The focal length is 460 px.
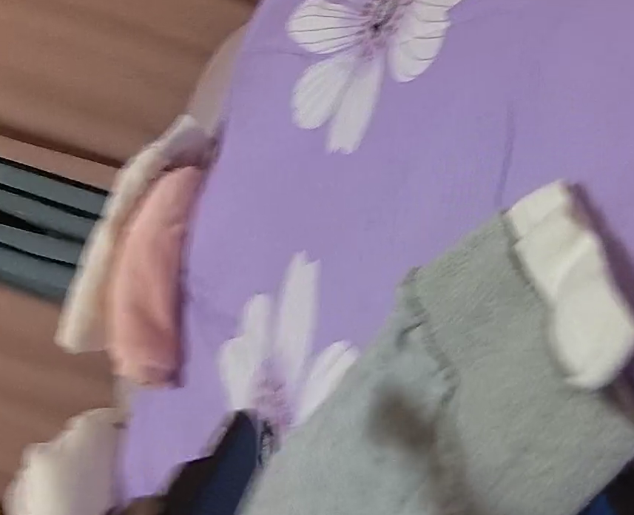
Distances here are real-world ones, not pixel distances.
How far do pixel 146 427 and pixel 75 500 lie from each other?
0.649 ft

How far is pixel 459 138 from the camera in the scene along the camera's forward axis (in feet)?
0.500

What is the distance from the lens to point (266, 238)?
33.0 centimetres

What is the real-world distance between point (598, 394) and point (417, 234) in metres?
0.094

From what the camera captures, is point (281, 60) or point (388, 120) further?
point (281, 60)

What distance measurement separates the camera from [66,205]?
1126 millimetres

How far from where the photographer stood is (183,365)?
405 millimetres

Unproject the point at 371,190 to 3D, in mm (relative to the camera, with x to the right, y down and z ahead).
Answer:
(24, -30, 204)

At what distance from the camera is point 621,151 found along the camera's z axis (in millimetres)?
89

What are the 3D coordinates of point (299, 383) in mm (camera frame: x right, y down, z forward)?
(-10, 63, 222)

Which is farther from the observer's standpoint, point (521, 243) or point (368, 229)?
point (368, 229)

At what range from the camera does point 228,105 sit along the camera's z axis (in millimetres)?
416

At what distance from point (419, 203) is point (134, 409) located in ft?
1.664

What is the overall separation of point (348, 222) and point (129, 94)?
1.092m

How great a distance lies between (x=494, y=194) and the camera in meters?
0.129

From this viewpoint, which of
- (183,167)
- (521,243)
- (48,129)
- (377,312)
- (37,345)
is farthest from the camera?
(37,345)

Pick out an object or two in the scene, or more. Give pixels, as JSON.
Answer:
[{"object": "sweatshirt sleeve", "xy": [405, 468]}]

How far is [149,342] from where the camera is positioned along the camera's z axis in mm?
414
